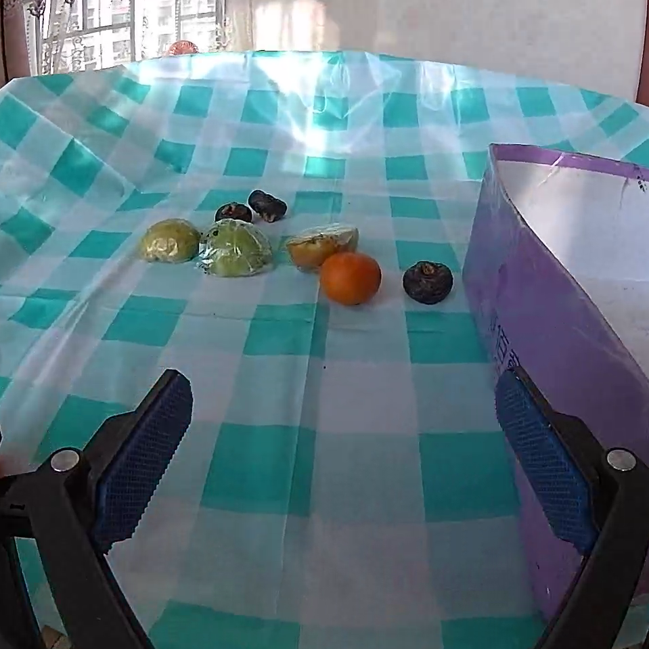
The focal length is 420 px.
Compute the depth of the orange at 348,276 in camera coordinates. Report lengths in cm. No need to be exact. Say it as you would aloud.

thirty centimetres

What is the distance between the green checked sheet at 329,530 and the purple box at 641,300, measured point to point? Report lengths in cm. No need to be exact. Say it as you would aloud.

thirty-four centimetres

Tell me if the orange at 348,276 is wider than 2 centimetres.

yes

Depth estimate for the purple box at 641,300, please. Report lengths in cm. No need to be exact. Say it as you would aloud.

thirty-three centimetres

